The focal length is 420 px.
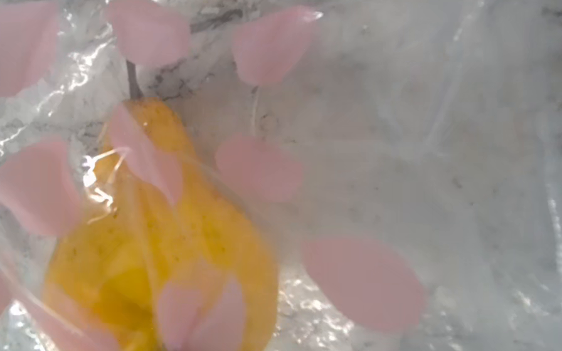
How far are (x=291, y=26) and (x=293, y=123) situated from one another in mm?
29

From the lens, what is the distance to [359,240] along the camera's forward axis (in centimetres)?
14.6

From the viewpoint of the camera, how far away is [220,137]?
5.72 inches

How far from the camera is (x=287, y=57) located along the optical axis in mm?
139

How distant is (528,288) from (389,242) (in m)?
0.04

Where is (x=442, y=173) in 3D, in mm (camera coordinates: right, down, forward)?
(44, -1, 141)

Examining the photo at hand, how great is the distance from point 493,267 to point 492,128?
0.04m

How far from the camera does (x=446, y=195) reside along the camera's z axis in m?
0.14

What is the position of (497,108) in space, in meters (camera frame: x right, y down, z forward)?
(0.057, -0.018, 0.137)

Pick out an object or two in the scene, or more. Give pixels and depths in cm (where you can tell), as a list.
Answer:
- zip-top bag (407, 106): 13.9 cm
- pear (170, 264)

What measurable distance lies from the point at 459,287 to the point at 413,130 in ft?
0.15

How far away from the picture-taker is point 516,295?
0.14 metres

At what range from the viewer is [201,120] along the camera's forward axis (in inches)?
5.70

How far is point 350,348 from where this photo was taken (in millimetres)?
152

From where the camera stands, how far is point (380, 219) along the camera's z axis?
0.14m
